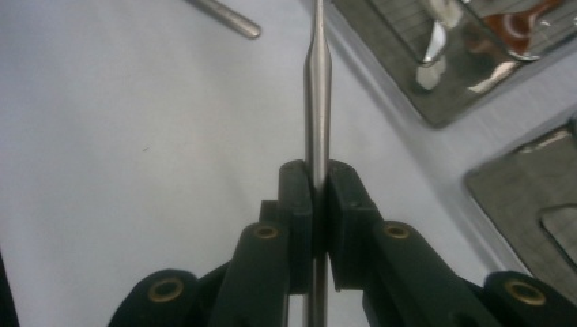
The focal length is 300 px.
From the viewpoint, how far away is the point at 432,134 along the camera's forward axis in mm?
207

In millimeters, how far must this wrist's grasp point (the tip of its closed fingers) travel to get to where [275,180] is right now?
77

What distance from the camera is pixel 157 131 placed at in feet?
0.628

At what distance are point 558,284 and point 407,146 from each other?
4.39 inches

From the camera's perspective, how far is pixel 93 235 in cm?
16.8

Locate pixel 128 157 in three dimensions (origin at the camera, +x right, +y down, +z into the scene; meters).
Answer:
(-0.100, -0.005, 0.184)

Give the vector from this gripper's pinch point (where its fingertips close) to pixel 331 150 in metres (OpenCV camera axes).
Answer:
(0.020, -0.018, 0.084)

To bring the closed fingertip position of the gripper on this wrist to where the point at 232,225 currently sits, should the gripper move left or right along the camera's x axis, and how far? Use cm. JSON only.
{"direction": "left", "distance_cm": 4.2}

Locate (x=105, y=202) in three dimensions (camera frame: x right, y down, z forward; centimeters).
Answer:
(-10.8, 2.2, 17.4)

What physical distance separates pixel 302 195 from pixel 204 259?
4.34 inches

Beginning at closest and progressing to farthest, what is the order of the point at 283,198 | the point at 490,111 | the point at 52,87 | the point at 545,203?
the point at 283,198 → the point at 545,203 → the point at 52,87 → the point at 490,111

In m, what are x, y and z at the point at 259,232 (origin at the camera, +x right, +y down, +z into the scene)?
(-0.007, 0.016, 0.070)

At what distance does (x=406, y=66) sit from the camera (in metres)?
0.198

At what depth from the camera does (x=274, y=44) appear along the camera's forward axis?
0.221 meters

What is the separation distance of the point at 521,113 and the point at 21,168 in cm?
34.0

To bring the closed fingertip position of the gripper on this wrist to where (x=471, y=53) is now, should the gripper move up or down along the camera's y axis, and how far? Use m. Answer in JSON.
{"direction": "up", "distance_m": 0.066}

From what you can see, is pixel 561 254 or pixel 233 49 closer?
pixel 561 254

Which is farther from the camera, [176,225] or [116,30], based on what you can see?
[116,30]

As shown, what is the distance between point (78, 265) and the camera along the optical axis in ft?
0.533

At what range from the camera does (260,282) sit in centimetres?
5.4

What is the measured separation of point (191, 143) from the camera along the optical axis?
19.1 cm

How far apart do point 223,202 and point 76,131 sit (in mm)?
105

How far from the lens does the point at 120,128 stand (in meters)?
0.190

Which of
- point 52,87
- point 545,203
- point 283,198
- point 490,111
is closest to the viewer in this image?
point 283,198

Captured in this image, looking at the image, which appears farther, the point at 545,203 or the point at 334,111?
the point at 334,111

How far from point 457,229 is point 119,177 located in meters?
0.214

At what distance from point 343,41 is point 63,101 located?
201mm
